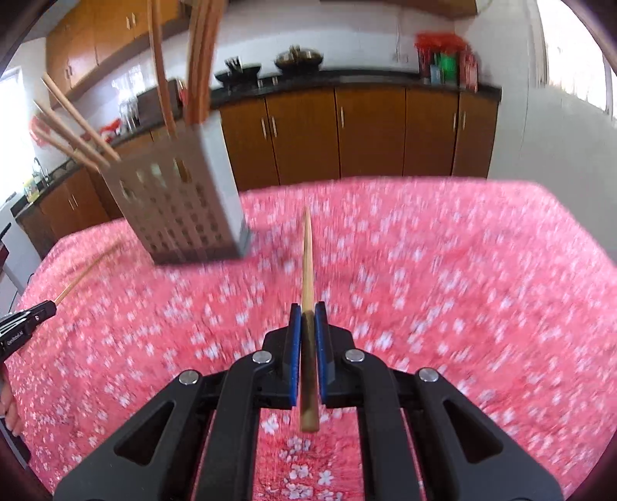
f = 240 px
<question>Where along the depth axis is pixel x=423, y=176, counting from the camera in millimeters?</question>
<answer>About 1423mm.</answer>
<question>Is pixel x=353, y=165 nearer the camera than pixel x=299, y=438 is?</question>
<answer>Nope.</answer>
<question>Estimate the camera's range to pixel x=354, y=78. Report lengths in millimeters.</question>
<answer>About 1116mm.</answer>
<question>Pixel x=423, y=176 to pixel x=432, y=316, how far in millimeters?</question>
<answer>About 1525mm.</answer>
<question>Camera-to-pixel x=248, y=350 range in millimeters?</question>
<answer>About 169mm.</answer>
<question>Estimate the distance between the camera and pixel x=176, y=222. Report lengths in millimeters.</question>
<answer>About 216mm.</answer>
<question>Depth estimate for pixel x=432, y=316, please. Report lengths in millimeters.</question>
<answer>About 173mm.</answer>
